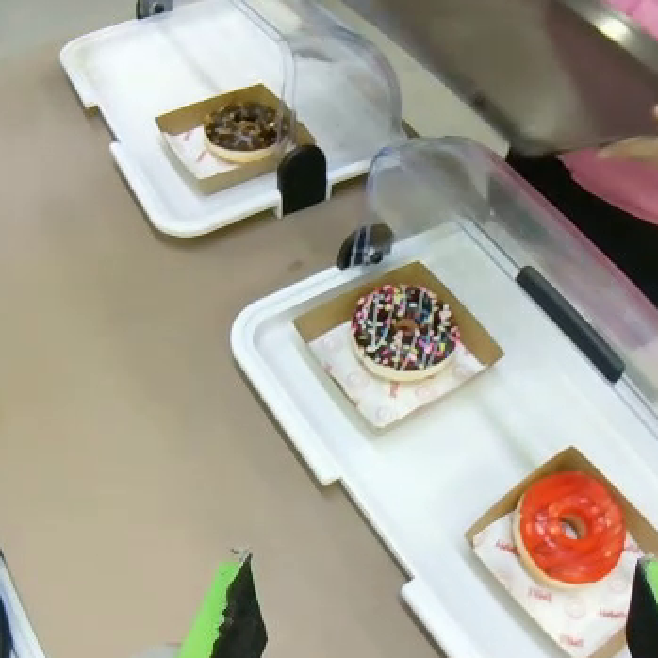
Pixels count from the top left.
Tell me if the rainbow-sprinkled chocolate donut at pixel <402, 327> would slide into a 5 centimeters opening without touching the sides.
no
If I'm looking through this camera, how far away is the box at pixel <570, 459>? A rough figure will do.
56 centimeters
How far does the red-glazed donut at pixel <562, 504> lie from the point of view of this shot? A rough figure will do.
52 centimeters
